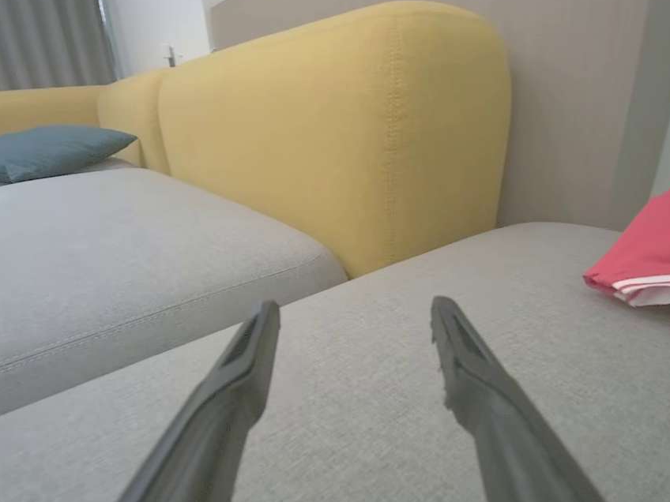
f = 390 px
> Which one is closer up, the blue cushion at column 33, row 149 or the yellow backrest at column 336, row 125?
yellow backrest
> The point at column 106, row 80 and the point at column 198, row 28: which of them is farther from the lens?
point at column 106, row 80
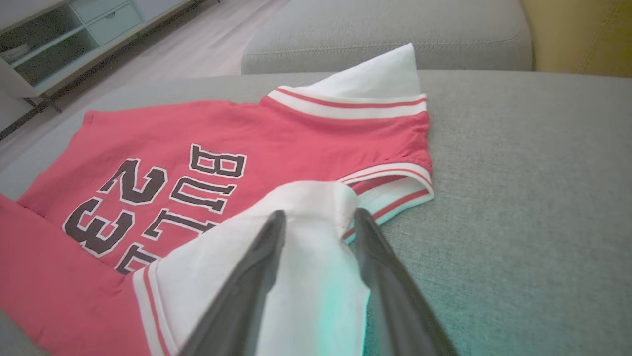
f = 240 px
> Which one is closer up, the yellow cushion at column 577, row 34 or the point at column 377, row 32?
yellow cushion at column 577, row 34
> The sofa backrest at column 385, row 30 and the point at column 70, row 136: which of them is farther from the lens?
sofa backrest at column 385, row 30
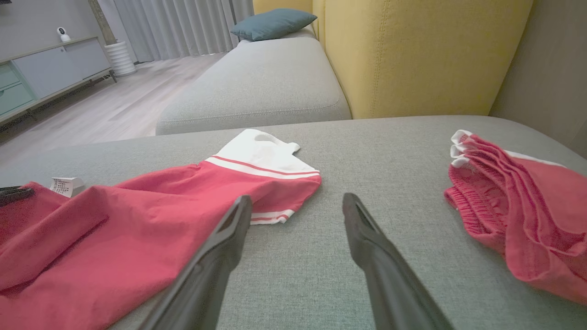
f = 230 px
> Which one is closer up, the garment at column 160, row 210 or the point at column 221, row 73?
garment at column 160, row 210
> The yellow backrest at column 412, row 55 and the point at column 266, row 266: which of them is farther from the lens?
yellow backrest at column 412, row 55
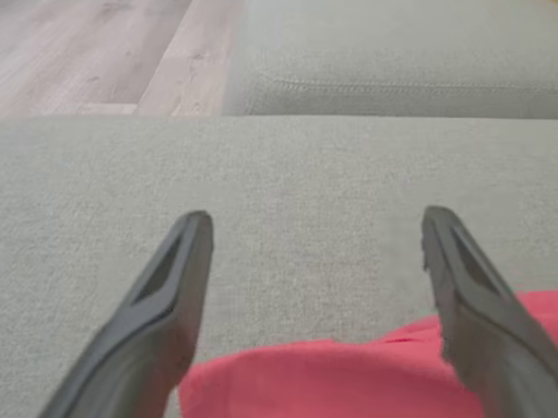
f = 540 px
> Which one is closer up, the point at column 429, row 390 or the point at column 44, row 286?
point at column 429, row 390
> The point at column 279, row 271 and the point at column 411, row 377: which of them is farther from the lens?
point at column 279, row 271
